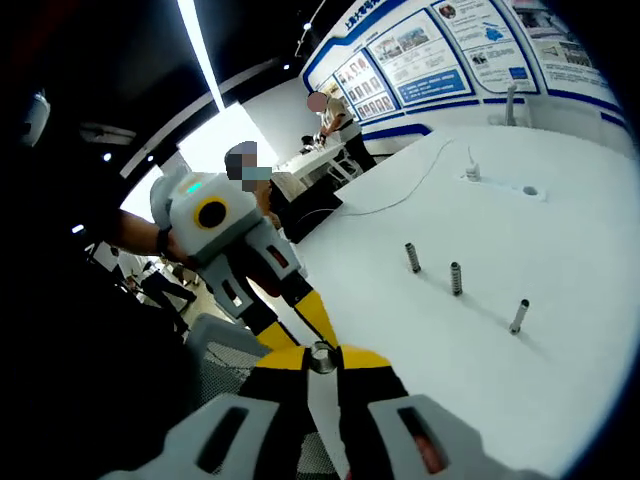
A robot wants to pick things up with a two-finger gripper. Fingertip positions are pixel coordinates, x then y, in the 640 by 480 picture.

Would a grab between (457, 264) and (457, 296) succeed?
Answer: Yes

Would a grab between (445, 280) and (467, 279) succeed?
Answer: Yes

